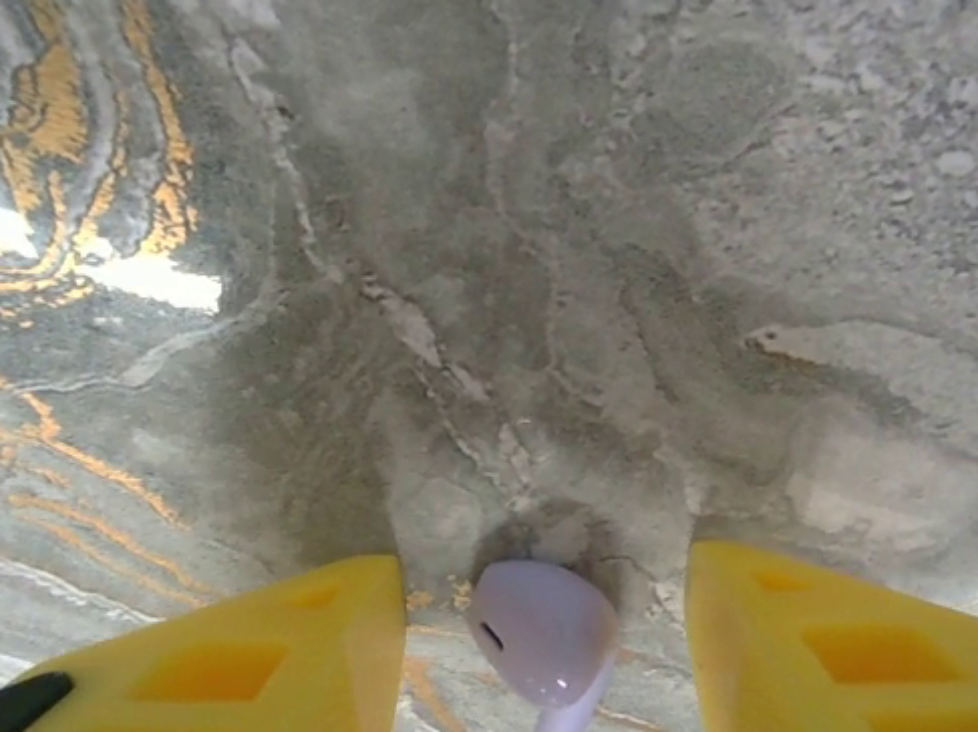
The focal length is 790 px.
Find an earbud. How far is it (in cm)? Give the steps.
Location: (546, 628)
Edges: (505, 561), (595, 709)
Apparent size = sqrt((595 - 505)^2 + (709 - 561)^2) = 173 px
Real size: about 2.0 cm
Depth = focal length * real size / apparent size = 790 * 2.0 / 173 = 9.1 cm
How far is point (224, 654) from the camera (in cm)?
7.1
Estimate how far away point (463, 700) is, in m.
0.10
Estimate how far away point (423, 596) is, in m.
0.09
